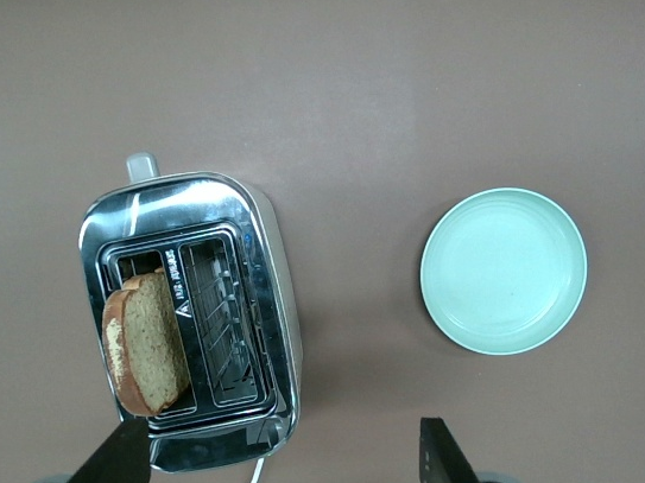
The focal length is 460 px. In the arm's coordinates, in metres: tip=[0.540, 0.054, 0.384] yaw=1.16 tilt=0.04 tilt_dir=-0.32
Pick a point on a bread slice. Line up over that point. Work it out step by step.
Bread slice: pixel (143, 349)
Going straight down, the gripper lands at: (305, 265)
Gap right in the image ~ -0.122 m
Gap up in the image ~ -0.031 m
Image right, in the arm's axes = (cos(yaw), sin(yaw)) = (cos(1.16), sin(1.16)) = (0.399, 0.917)
Image up, in the arm's axes = (-sin(yaw), cos(yaw)) = (-0.917, 0.399)
Move = gap right * image right + gap up * image up = -0.122 * (0.399, 0.917) + (-0.031) * (-0.917, 0.399) = (-0.020, -0.124) m
New position = tip + move = (0.540, 0.054) + (-0.020, -0.124) = (0.520, -0.070) m
Distance to move = sqrt((-0.020)**2 + (-0.124)**2) = 0.126 m
Lined up before moving (within 0.02 m)? 0.126 >= 0.02, so no
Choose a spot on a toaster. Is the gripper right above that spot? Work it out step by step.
Toaster: pixel (198, 226)
Going straight down, the gripper lands at: (305, 265)
Gap right in the image ~ -0.080 m
Gap up in the image ~ 0.060 m
Image right, in the arm's axes = (cos(yaw), sin(yaw)) = (cos(1.16), sin(1.16)) = (0.399, 0.917)
Image up, in the arm's axes = (-sin(yaw), cos(yaw)) = (-0.917, 0.399)
Move = gap right * image right + gap up * image up = -0.080 * (0.399, 0.917) + 0.060 * (-0.917, 0.399) = (-0.087, -0.049) m
New position = tip + move = (0.540, 0.054) + (-0.087, -0.049) = (0.453, 0.005) m
Distance to move = sqrt((-0.087)**2 + (-0.049)**2) = 0.100 m
Lined up (within 0.02 m)? 0.100 >= 0.02, so no
